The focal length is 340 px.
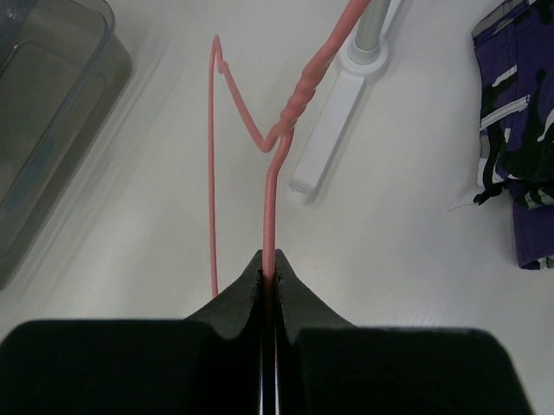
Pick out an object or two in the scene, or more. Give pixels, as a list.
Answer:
- bare pink wire hanger (269,203)

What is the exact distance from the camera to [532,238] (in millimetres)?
290

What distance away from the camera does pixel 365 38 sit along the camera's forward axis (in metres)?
0.341

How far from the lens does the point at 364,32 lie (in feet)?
1.093

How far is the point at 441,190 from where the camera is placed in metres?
0.360

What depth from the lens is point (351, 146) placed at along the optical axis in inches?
15.25

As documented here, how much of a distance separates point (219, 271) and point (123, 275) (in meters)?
0.125

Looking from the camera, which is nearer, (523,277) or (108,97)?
(523,277)

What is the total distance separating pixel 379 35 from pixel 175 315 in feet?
1.237

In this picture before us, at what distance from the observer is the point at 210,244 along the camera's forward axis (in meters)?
0.396

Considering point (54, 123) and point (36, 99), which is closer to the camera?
point (54, 123)

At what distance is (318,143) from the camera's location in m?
0.377

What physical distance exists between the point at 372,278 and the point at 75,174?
1.326 feet

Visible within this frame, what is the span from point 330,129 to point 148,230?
250mm

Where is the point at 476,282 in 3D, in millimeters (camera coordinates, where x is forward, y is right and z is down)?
(339, 201, 73)

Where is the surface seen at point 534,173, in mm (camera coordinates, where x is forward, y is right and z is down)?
(257, 198, -29)

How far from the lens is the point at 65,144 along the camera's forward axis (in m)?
0.460

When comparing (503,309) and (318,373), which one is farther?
(503,309)
